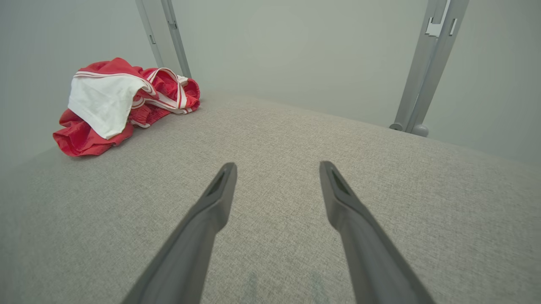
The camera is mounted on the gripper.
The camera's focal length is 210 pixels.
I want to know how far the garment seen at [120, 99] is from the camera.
31.3 cm
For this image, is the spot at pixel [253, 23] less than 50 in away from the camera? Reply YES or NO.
YES
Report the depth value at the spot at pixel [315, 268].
16.0 cm
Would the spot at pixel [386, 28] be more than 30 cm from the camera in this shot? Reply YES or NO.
YES
